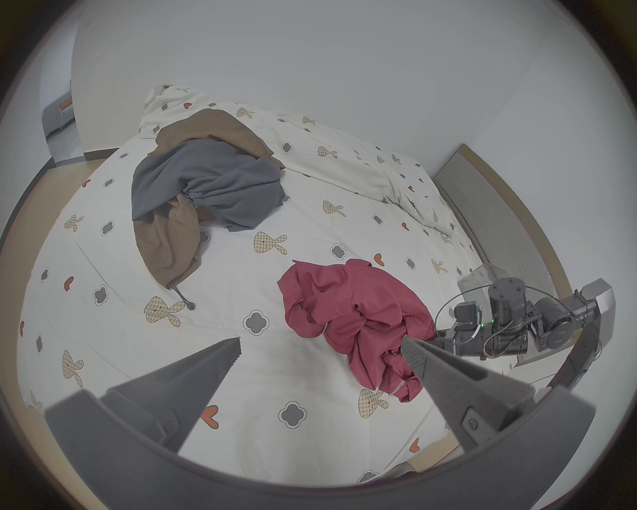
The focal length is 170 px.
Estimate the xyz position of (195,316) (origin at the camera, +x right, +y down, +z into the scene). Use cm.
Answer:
(-22.1, 10.8, 25.9)

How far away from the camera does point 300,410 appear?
23.3 centimetres

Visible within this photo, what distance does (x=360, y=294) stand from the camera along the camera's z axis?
9.50 inches

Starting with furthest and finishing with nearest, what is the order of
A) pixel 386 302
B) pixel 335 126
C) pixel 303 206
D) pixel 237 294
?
pixel 335 126
pixel 303 206
pixel 237 294
pixel 386 302

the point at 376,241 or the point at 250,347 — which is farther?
the point at 376,241

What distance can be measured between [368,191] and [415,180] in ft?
1.573

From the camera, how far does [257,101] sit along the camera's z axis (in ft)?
2.338

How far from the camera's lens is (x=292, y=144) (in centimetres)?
60.7

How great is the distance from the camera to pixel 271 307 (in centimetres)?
31.9

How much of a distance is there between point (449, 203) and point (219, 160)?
4.785 ft

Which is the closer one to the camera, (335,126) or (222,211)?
(222,211)

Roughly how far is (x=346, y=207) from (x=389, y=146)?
814 millimetres

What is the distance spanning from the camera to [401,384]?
9.50 inches

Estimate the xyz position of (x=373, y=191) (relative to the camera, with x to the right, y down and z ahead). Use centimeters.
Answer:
(22.8, -26.6, 66.6)

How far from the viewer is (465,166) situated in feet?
3.082

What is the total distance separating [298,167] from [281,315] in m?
0.538

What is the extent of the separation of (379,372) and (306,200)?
0.488 metres

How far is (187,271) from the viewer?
291 millimetres

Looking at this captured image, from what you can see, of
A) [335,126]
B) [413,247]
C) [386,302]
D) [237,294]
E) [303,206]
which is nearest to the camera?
[386,302]

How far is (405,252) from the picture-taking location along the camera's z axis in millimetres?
559

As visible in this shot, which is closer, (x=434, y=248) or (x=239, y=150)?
(x=239, y=150)

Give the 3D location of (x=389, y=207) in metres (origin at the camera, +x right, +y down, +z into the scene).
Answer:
(0.308, -0.211, 0.694)

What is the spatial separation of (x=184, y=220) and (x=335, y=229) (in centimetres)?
37.7
